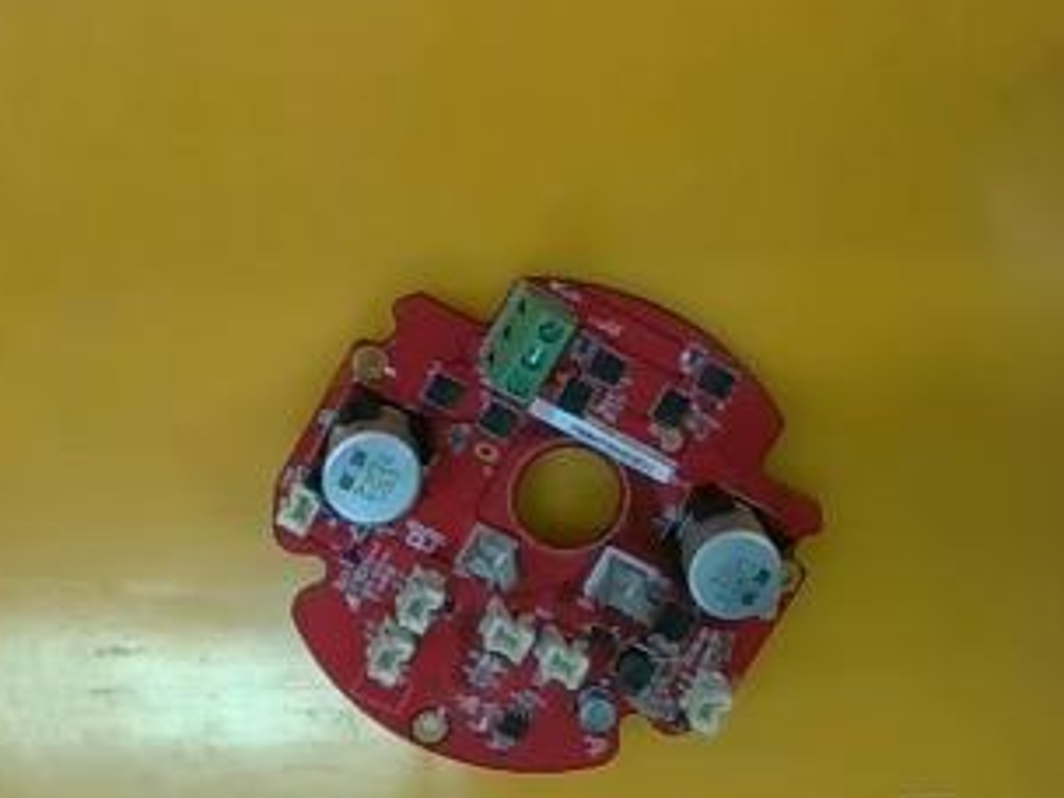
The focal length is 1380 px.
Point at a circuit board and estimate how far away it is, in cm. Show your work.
Pixel: (547, 523)
Opposite edges: (324, 407), (758, 649)
Size in pixels = √((758 - 324)² + (649 - 407)²) = 497 px
Actual size ≈ 8.8 cm
Distance = focal length · actual size / size in pixels = 1380 · 8.8 / 497 = 24.4 cm
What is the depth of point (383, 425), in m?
0.221
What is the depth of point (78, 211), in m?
0.231
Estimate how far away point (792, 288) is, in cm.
23.5
